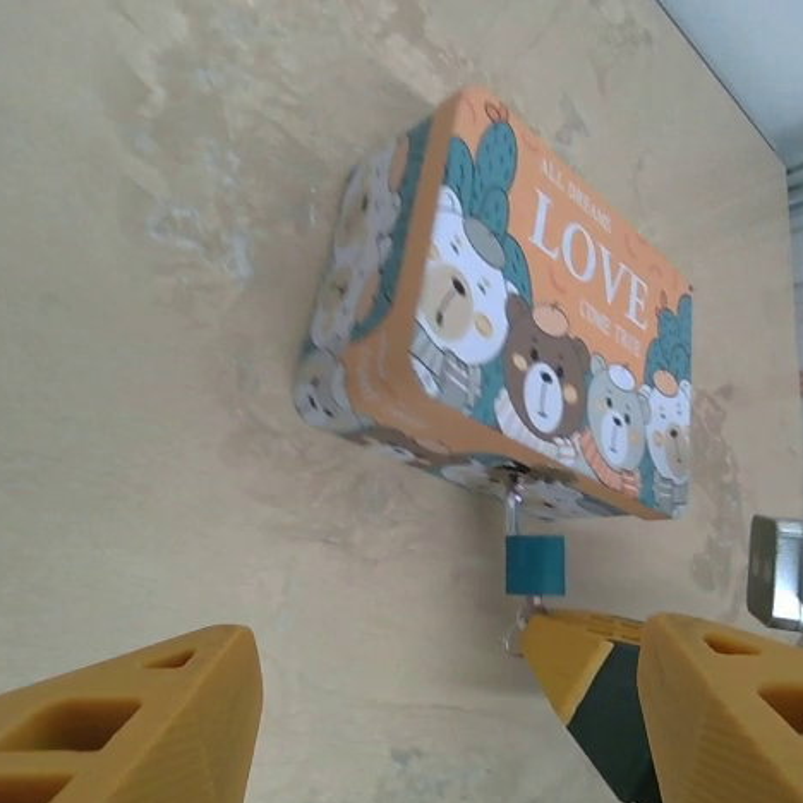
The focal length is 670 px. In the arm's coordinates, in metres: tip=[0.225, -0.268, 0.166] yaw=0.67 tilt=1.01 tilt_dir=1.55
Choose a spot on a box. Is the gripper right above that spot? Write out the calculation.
Box: at (498, 326)
Spot straight below the gripper: (80, 611)
Error right in the picture ≈ 0.100 m
Error up in the picture ≈ 0.097 m
Picture right, in the arm's axes = (cos(yaw), sin(yaw)) = (cos(0.67), sin(0.67)) = (0.784, 0.621)
Picture up, in the arm's axes = (-sin(yaw), cos(yaw)) = (-0.621, 0.784)
Move = error right × picture right + error up × picture up = 0.100 × (0.784, 0.621) + 0.097 × (-0.621, 0.784) = (0.018, 0.138) m
New position = tip + move = (0.225, -0.268) + (0.018, 0.138) = (0.243, -0.130) m
Length of the move = √(0.018² + 0.138²) = 0.139 m
Lined up (within 0.02 m)? 0.139 ≥ 0.02, so no
